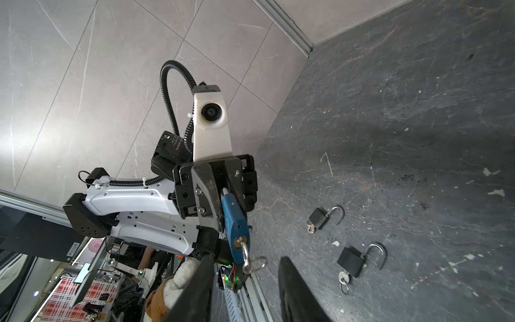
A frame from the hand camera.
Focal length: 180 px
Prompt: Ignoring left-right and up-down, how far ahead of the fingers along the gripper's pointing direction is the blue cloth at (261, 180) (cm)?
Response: not found

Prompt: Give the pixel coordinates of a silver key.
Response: (245, 252)

